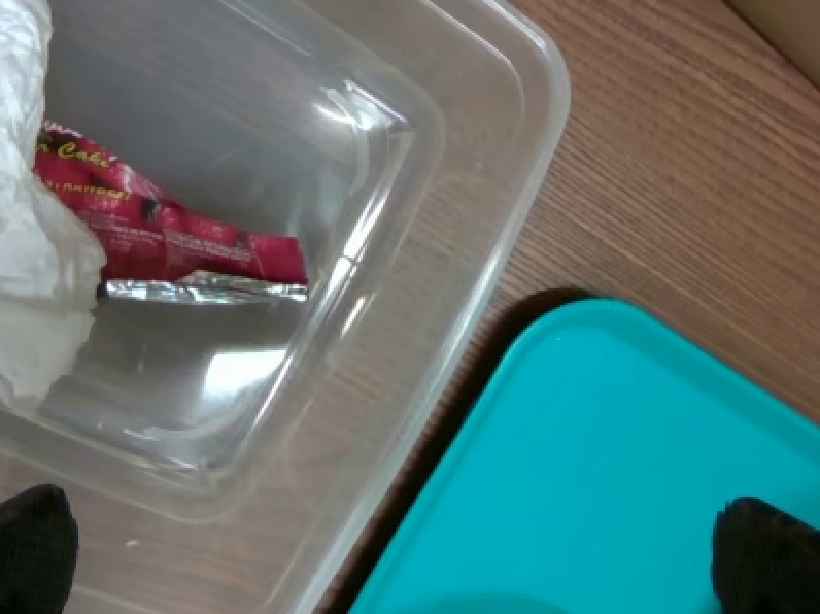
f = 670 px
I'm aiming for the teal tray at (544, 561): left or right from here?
Right
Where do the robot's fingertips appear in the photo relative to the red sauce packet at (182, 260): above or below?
Below
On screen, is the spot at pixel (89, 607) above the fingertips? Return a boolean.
False
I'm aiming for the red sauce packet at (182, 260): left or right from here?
Left
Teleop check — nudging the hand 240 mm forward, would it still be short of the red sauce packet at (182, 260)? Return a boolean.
False
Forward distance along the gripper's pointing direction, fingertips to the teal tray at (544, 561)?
Roughly 15 cm
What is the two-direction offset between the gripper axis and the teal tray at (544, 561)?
7 cm to the right and 18 cm down
